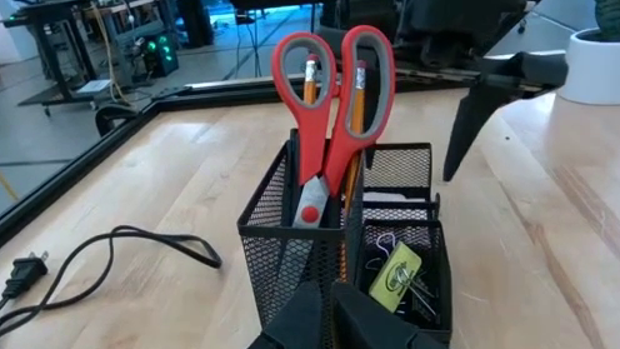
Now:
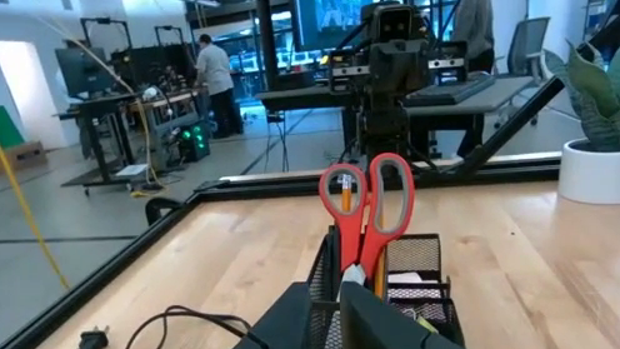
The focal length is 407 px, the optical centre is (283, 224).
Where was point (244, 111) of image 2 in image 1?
[214, 20]
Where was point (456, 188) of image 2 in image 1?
[446, 91]
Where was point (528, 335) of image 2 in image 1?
[524, 249]
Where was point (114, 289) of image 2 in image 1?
[58, 210]
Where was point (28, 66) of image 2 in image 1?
out of view
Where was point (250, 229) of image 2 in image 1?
[215, 140]
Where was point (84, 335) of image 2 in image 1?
[17, 263]
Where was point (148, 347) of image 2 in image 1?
[92, 274]
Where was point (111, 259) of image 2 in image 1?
[55, 175]
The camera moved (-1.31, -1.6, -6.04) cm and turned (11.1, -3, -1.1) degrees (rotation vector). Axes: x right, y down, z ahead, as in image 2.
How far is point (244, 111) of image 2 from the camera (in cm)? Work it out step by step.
Match in image 1: (214, 20)
Lens distortion: small
Corrected for the turn = (214, 20) rotated by (-11.1, 3, 1.1) degrees = (243, 111)
Disparity in x = 243 - 244 = -1 px, too small to triangulate
Depth ~ 517.0 cm
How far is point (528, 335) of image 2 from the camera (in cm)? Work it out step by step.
Match in image 1: (524, 249)
Lens distortion: small
Corrected for the turn = (524, 249) rotated by (-11.1, 3, 1.1) degrees = (561, 338)
Disparity in x = 561 - 528 = 33 px
Pixels from centre = 561 - 283 = 278 px
Depth = (focal length * move right - pixels from centre * move ahead) / disparity = (407 * (-1.31) - 278 * (-6.04)) / 33 = (-533.17 - (-1679.12)) / 33 = 1145.95 / 33 = 34.7 cm
